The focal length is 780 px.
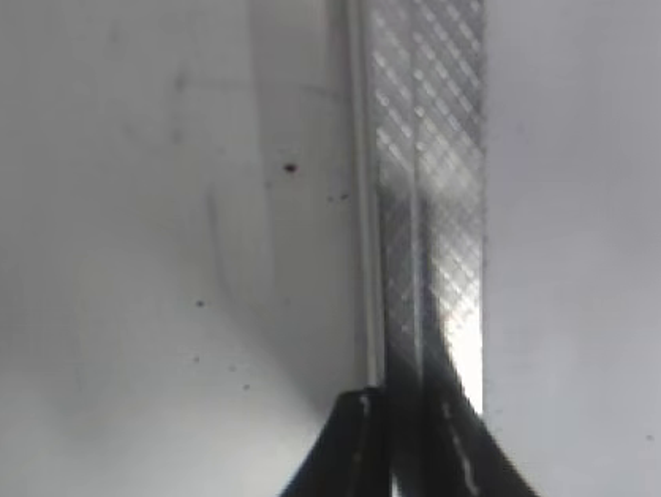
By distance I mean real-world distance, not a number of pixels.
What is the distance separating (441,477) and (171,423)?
5.2 cm

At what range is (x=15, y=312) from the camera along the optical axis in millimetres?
118

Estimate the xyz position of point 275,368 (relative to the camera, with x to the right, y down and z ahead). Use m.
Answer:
(-0.009, 0.019, 0.126)

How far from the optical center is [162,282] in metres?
0.119

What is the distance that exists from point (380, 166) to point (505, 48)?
1.02 inches

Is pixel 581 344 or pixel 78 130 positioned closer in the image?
pixel 78 130

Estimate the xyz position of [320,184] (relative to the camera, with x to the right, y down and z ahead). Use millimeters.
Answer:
(-2, -10, 117)

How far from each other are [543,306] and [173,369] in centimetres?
6.1

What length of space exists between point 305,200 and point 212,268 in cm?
1.8

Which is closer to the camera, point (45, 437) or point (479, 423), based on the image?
point (479, 423)

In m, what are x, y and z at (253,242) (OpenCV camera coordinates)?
(-0.012, -0.001, 0.119)

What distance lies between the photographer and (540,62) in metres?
0.116

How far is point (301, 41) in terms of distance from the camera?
0.110 meters

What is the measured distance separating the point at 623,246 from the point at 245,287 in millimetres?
62

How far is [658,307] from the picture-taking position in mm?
132

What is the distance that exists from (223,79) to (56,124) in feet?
0.077

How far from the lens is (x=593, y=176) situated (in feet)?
0.402

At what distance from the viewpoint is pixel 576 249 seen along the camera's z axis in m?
0.126

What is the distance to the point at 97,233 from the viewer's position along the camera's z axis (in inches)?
4.55

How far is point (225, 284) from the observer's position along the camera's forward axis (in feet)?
0.395
